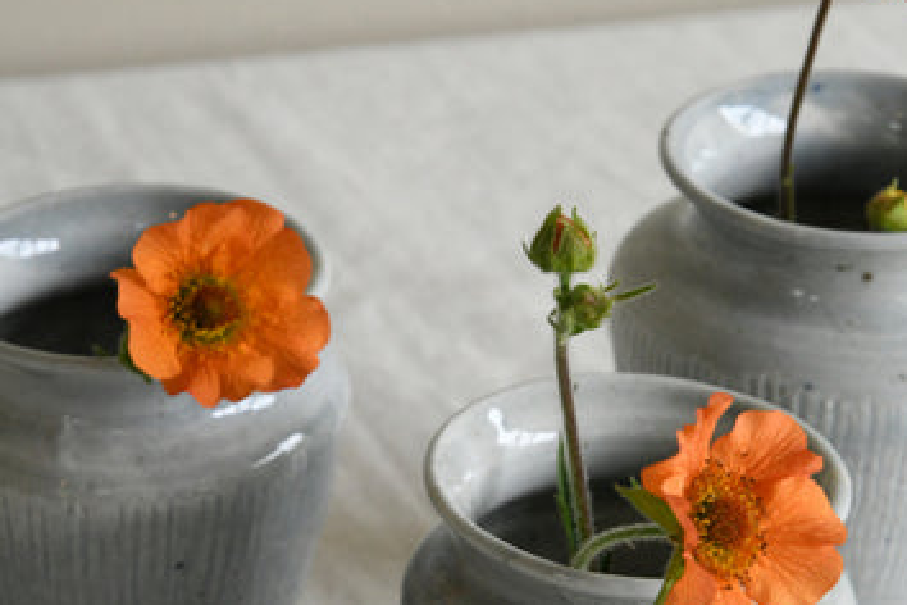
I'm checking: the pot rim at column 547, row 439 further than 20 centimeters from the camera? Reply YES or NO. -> YES
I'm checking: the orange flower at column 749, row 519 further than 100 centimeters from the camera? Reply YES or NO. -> NO
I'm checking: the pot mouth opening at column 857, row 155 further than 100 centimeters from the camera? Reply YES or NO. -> NO
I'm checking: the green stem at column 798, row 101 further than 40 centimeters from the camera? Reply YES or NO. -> YES
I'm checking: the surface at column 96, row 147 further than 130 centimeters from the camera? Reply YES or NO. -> NO
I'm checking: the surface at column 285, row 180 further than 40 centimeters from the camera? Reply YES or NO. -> YES
